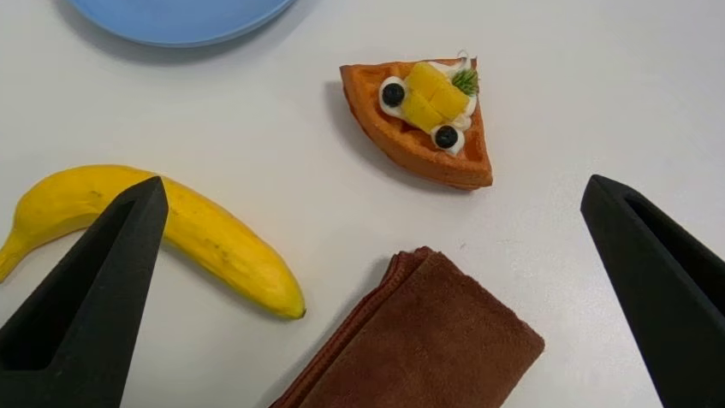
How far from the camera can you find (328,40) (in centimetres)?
38.1

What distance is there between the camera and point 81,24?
38.9cm

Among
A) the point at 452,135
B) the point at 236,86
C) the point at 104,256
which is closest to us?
the point at 104,256

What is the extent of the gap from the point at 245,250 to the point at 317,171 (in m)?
0.076

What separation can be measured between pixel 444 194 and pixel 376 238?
0.168ft

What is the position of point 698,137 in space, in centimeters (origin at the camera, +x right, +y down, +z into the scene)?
(21.2, -4.2, 35.6)

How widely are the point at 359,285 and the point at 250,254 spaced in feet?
0.225

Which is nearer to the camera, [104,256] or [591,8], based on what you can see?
[104,256]

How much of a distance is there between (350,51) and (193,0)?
0.119 meters

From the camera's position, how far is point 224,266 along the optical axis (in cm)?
30.3

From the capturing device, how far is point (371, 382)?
0.286 m

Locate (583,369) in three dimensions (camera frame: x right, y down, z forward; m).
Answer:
(0.125, 0.094, 0.315)

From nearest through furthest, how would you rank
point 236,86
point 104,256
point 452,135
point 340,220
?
point 104,256, point 452,135, point 340,220, point 236,86

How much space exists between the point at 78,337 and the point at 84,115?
339 millimetres

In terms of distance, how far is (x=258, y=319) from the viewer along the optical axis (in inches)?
12.78

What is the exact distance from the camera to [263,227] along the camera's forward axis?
0.342m

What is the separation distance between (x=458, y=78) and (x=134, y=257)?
25.4 cm

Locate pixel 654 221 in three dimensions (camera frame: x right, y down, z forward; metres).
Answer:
(0.054, 0.003, 0.104)

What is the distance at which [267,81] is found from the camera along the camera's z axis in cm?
37.2

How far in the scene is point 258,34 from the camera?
0.383 meters

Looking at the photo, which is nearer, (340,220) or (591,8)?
(340,220)

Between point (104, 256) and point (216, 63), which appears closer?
point (104, 256)

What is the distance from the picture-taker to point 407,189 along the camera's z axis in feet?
1.143
